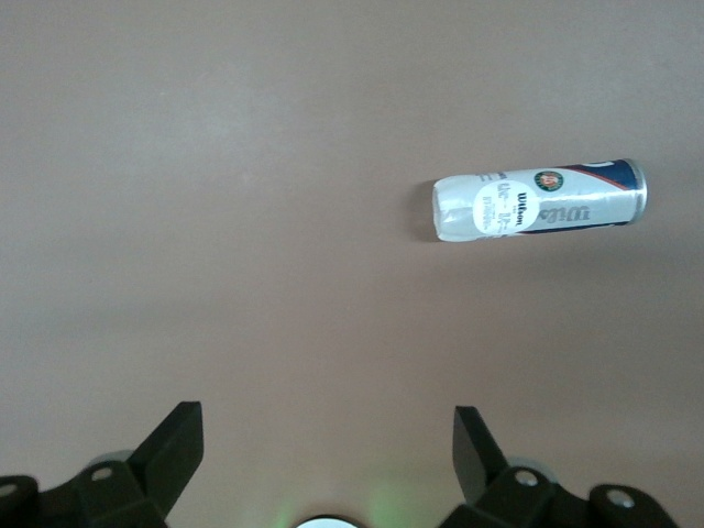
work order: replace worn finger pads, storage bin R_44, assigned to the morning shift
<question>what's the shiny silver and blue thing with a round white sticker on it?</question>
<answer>it's a slim metal can lying on its side.</answer>
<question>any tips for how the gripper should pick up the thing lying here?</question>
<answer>grip gently across its middle</answer>
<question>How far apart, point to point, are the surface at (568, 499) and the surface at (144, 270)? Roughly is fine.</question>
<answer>58 centimetres</answer>
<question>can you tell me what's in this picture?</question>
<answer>a silver and blue can lies on its side on a plain greyish-beige surface, with two black gripper fingers at the bottom edge.</answer>
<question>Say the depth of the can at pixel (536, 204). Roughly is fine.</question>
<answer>45 centimetres</answer>
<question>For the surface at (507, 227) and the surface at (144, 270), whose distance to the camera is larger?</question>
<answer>the surface at (144, 270)</answer>
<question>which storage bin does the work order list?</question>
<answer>the work order lists storage bin R_44.</answer>
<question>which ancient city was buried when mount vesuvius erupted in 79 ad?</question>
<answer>pompeii was buried by that eruption, along with nearby herculaneum.</answer>
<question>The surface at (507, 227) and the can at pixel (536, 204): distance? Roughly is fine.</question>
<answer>4 centimetres</answer>
